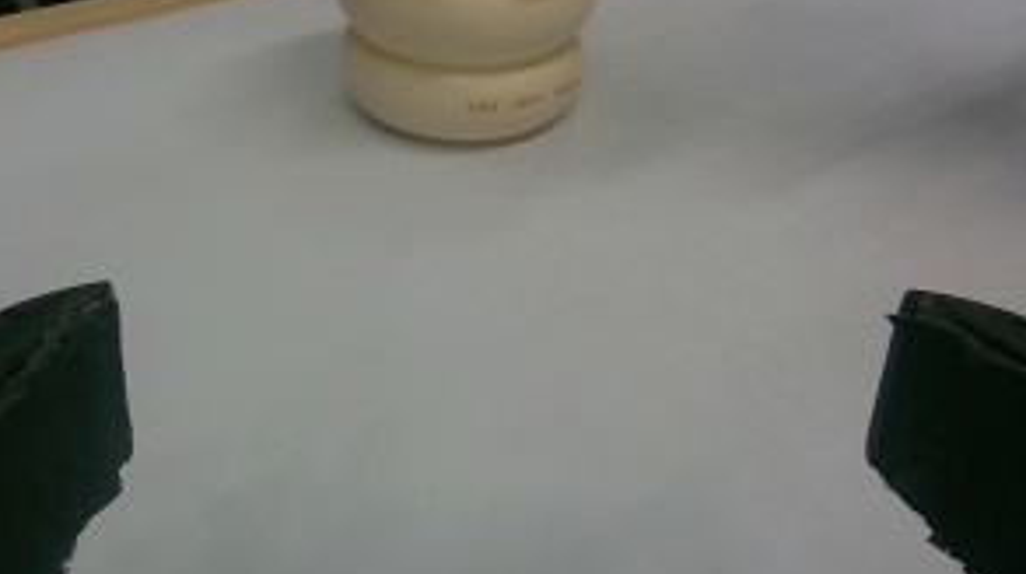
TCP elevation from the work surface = 8.1 cm
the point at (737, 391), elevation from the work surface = 0.0 cm
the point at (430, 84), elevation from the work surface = 2.8 cm
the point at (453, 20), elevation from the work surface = 5.3 cm
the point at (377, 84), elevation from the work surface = 2.2 cm
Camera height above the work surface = 16.2 cm
